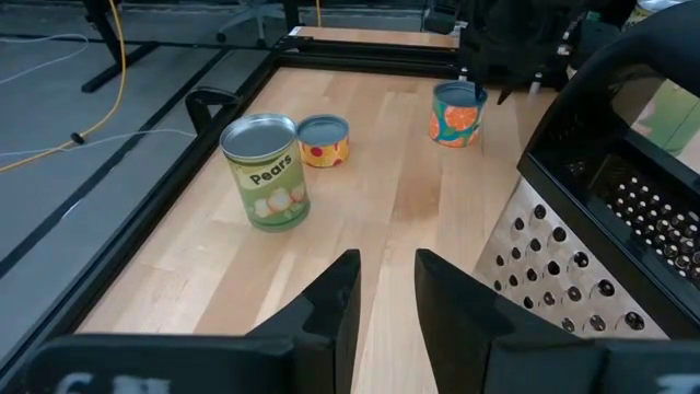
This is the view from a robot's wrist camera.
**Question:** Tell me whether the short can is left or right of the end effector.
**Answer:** Left, I think.

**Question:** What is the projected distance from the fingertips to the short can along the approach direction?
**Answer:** Around 31.3 cm to go.

